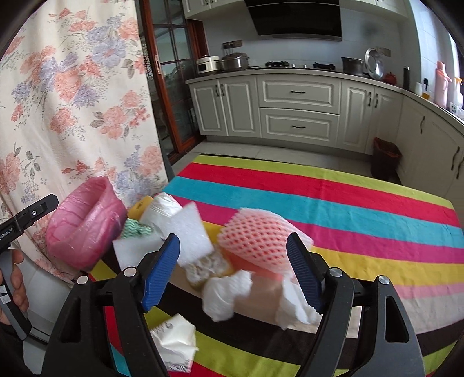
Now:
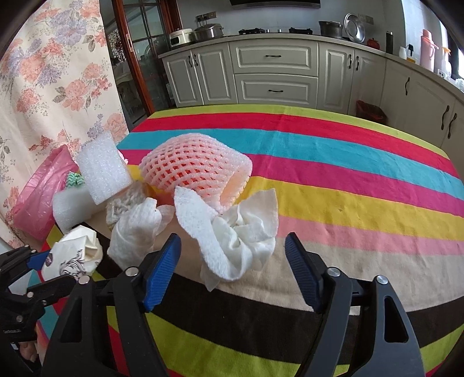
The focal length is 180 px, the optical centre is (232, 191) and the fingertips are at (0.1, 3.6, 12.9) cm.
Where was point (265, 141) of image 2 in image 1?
[312, 210]
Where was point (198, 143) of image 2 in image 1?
[276, 226]
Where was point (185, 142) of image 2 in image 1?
[264, 223]
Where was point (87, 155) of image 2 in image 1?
[173, 223]
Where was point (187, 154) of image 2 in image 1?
[269, 235]
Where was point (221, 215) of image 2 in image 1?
[293, 281]
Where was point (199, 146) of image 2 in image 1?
[277, 228]
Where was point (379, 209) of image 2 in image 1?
[390, 268]
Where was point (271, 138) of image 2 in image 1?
[317, 207]
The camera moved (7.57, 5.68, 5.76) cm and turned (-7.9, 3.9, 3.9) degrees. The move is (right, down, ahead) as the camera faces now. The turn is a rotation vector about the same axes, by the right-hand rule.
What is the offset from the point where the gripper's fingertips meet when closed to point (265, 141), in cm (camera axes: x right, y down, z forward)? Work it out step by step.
Match in image 1: (312, 210)
Lens distortion: too large to triangulate
Depth by eye ≈ 25.6 cm
Right of the camera ≈ 4.9 cm
Down from the camera ≈ -7.5 cm
From the fingertips = (right, down, depth) - fingertips = (4.9, -7.5, 25.6) - (0.1, 3.6, 12.9) = (4.8, -11.1, 12.7) cm
Between the fingers? no
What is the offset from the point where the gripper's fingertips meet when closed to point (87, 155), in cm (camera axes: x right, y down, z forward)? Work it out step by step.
Match in image 1: (173, 223)
Lens distortion: too large to triangulate
Depth by eye ≈ 14.6 cm
Right of the camera ≈ -16.0 cm
Down from the camera ≈ -4.0 cm
From the fingertips = (right, down, depth) - fingertips = (-16.0, -4.0, 14.6) - (0.1, 3.6, 12.9) = (-16.1, -7.6, 1.7) cm
Between the fingers? no
